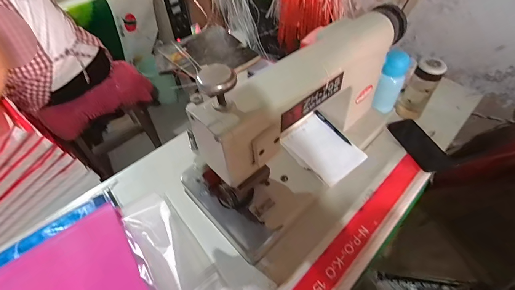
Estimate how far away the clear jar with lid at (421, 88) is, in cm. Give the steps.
Endpoints: (437, 58), (402, 118)
Real size ~ 18.8 cm
Size in pixels = sqrt((437 - 402)**2 + (118 - 58)**2) = 69 px
Focal length ~ 270 px
Depth = focal length * real size / size in pixels = 270 * 18.8 / 69 = 73.6 cm
